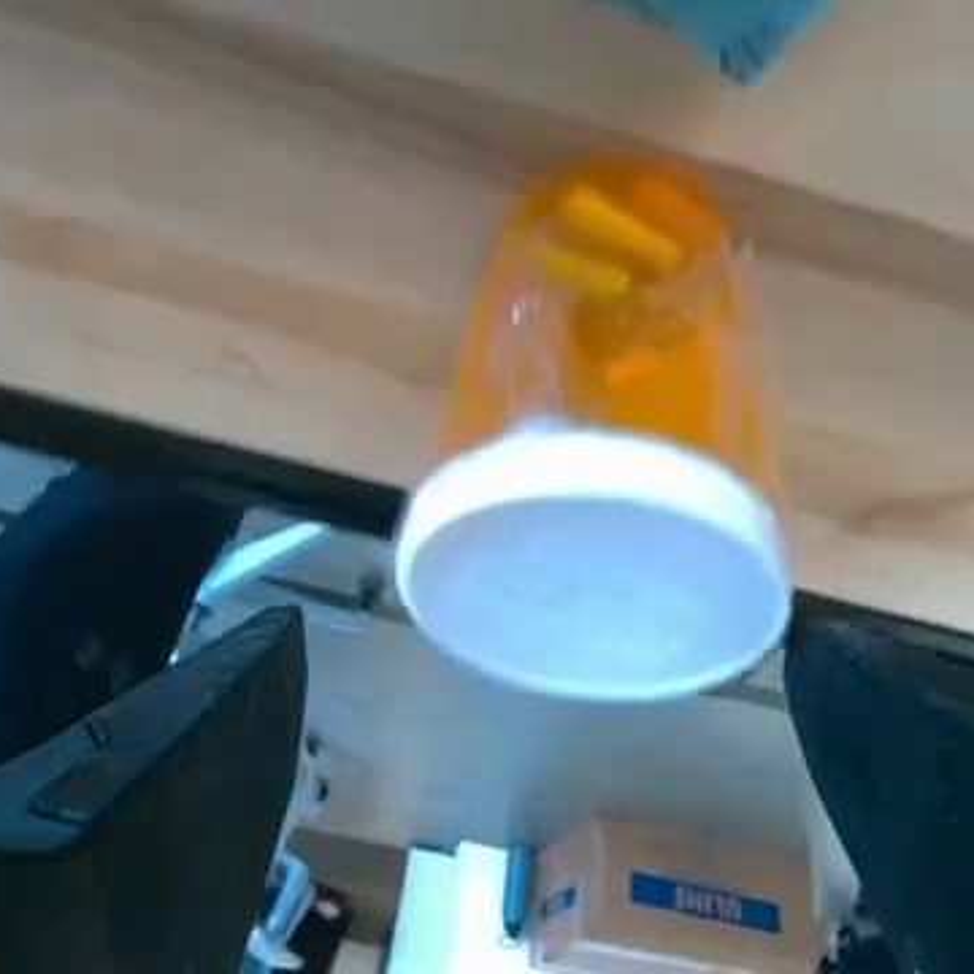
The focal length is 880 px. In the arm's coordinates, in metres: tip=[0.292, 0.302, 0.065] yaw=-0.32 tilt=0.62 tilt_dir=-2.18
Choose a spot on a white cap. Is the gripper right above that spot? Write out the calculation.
White cap: pixel (596, 569)
Spot straight below the gripper: (560, 637)
Error right in the picture ≈ 0.004 m
Error up in the picture ≈ 0.015 m
Picture right, in the arm's axes = (cos(yaw), sin(yaw)) = (cos(-0.32), sin(-0.32)) = (0.949, -0.315)
Picture up, in the arm's axes = (-sin(yaw), cos(yaw)) = (0.315, 0.949)
Move = error right * picture right + error up * picture up = 0.004 * (0.949, -0.315) + 0.015 * (0.315, 0.949) = (0.009, 0.013) m
Goal = tip + move = (0.292, 0.302) + (0.009, 0.013) = (0.301, 0.315) m
Length of the move = sqrt(0.009^2 + 0.013^2) = 0.016 m
Lined up (within 0.02 m)? 0.016 < 0.02, so yes
